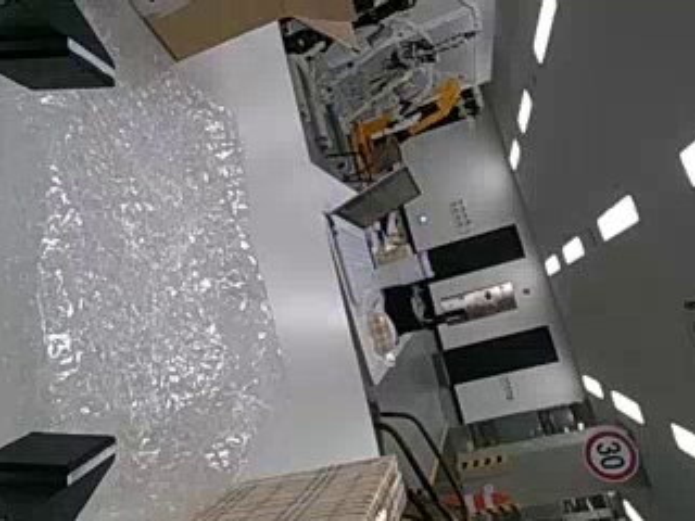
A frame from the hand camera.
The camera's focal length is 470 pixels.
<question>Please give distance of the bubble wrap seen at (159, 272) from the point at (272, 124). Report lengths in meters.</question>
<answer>0.40</answer>
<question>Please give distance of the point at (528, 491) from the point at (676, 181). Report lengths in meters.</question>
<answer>5.36</answer>
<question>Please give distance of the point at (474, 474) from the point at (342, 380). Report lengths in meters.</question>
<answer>7.75</answer>
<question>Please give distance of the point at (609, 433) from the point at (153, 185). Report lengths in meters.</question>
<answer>4.94</answer>
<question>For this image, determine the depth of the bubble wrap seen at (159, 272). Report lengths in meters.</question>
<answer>0.28</answer>
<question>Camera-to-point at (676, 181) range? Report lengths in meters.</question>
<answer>3.61</answer>
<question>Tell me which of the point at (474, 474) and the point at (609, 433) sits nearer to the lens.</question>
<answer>point at (609, 433)</answer>
